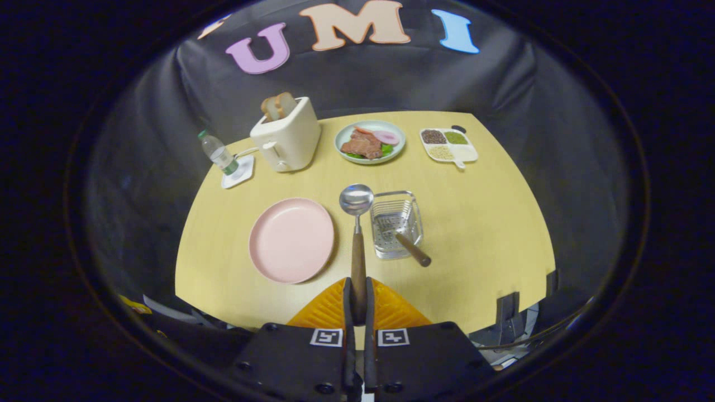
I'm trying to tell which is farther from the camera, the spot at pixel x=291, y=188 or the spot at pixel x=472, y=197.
Looks like the spot at pixel x=291, y=188.
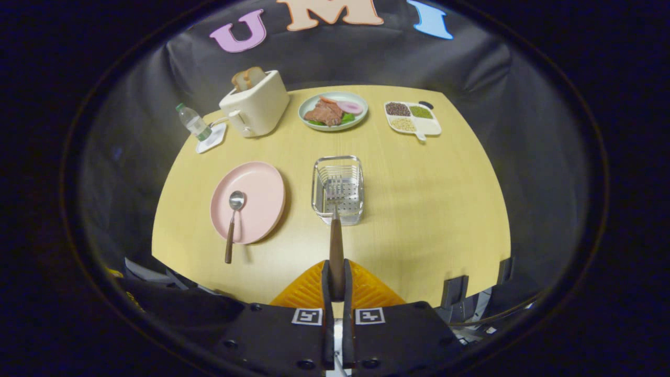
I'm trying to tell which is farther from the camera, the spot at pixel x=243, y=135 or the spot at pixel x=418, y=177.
Looks like the spot at pixel x=243, y=135.
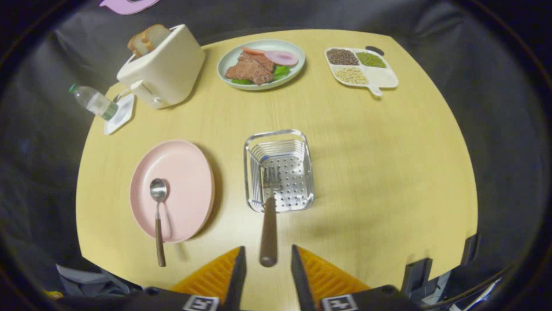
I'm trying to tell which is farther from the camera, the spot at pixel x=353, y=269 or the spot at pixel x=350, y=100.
Looks like the spot at pixel x=350, y=100.
